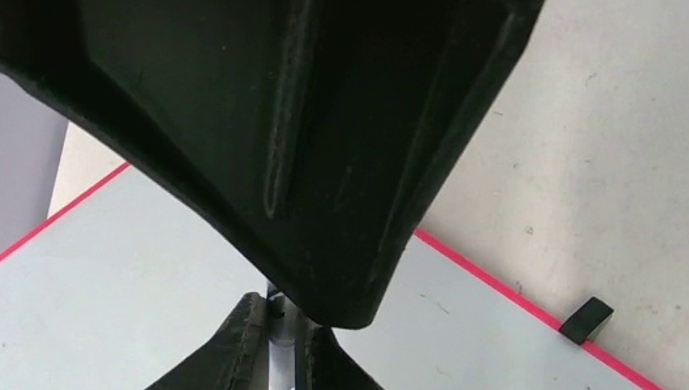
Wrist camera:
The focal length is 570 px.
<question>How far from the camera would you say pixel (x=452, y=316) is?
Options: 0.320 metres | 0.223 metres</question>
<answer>0.320 metres</answer>
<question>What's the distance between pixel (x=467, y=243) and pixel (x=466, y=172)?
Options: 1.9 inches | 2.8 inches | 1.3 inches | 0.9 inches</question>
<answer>1.9 inches</answer>
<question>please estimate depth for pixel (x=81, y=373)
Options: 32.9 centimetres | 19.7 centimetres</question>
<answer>32.9 centimetres</answer>
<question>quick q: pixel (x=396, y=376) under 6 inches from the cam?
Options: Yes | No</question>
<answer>No</answer>
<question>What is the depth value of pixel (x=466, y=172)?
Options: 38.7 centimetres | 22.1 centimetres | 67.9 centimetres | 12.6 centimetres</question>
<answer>38.7 centimetres</answer>
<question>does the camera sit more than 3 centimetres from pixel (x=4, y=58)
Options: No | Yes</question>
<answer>Yes</answer>
